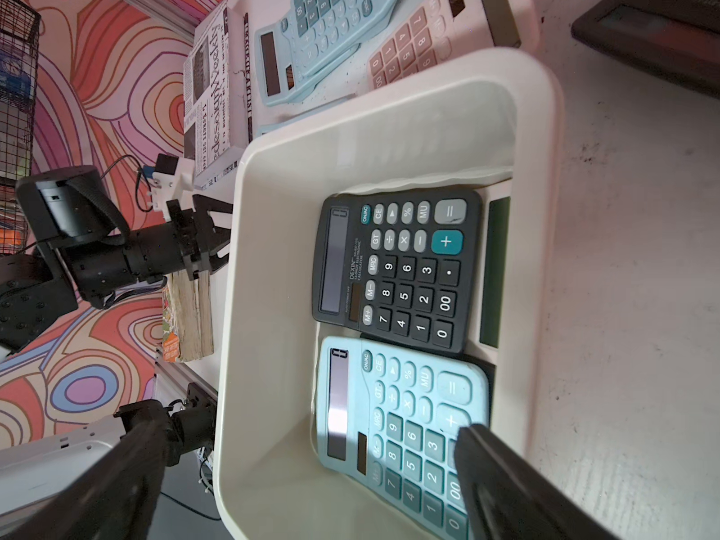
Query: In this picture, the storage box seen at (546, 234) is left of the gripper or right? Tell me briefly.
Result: Going by the photo, right.
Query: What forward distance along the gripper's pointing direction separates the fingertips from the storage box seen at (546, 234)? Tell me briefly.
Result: About 4.0 cm.
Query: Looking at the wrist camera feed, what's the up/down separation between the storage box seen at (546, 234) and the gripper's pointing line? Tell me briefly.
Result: Just 5.0 cm up.
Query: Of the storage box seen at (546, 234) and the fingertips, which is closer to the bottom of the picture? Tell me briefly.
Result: The fingertips are nearer the bottom of the picture than the storage box seen at (546, 234).
